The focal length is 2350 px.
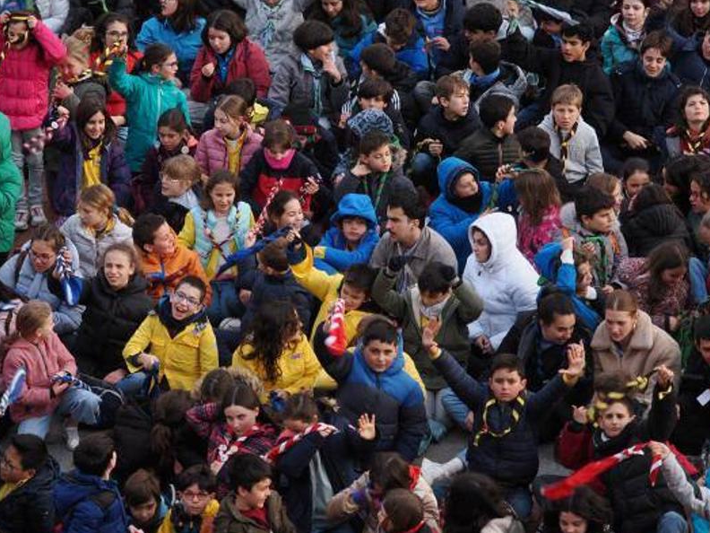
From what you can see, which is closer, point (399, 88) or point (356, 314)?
point (356, 314)

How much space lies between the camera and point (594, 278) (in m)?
14.5

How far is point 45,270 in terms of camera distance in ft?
48.1

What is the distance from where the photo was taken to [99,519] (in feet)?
41.1

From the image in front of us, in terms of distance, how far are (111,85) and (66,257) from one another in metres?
2.45

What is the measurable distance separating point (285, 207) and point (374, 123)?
4.75 ft

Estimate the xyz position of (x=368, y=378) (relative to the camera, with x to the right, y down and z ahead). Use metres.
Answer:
(0.08, 0.63, 13.16)

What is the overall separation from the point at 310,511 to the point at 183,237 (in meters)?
2.88

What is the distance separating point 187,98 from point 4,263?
100.0 inches

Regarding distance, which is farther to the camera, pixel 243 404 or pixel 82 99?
pixel 82 99

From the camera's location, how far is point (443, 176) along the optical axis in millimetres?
15233

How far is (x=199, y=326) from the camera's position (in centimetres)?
1387

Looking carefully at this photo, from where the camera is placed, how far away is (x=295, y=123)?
1636 cm

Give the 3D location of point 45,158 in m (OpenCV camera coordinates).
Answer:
(-2.19, -0.76, 16.62)

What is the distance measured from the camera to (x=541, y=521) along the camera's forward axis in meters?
12.7

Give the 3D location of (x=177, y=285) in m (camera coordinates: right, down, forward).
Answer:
(-1.07, 0.12, 14.20)

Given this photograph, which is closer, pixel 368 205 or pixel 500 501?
pixel 500 501

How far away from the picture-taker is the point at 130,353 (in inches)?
548

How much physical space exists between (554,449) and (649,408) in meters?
0.76

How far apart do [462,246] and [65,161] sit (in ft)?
9.75

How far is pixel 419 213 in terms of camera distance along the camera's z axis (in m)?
14.6
